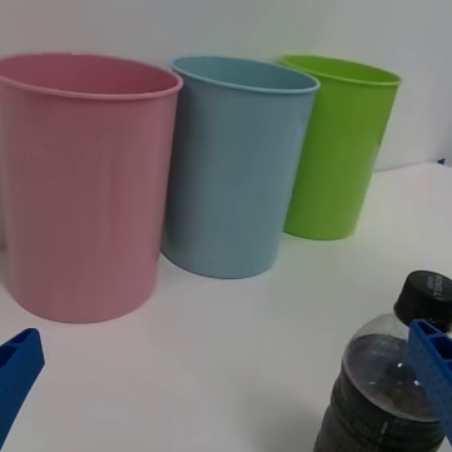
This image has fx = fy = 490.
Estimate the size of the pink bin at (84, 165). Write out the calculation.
Real size ~ 26.6 cm
Opposite edges: (87, 55), (87, 322)
Size in pixels = 322 - 55 = 267 px
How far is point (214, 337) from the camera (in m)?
0.478
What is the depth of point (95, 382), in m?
0.410
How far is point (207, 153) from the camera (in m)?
0.505
